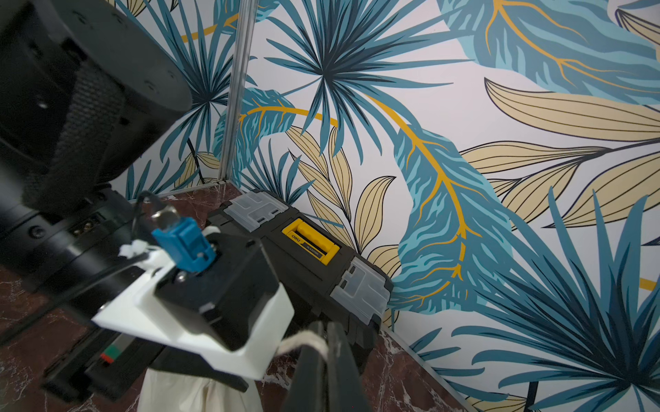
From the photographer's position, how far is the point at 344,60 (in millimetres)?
564

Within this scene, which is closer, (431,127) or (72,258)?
(72,258)

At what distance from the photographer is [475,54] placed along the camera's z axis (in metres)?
0.429

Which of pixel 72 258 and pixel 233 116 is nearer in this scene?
pixel 72 258

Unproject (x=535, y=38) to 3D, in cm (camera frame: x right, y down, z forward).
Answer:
(34.9, -25.3, 38.3)

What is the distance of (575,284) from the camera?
41.9 cm

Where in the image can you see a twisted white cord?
(299, 340)

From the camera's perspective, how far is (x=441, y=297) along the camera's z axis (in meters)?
0.561

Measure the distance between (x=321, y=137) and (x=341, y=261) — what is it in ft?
1.074

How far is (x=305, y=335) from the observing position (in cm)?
8.5

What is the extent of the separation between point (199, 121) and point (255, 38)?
29.3cm

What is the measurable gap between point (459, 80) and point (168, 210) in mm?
537

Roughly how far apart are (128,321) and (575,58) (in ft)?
1.989

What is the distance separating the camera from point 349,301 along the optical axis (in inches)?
16.69

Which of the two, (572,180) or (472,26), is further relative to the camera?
(472,26)

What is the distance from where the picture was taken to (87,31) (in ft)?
0.279

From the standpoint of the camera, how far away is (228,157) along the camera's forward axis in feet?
2.882

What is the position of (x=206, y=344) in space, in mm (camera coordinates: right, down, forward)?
(-40, 45, 79)
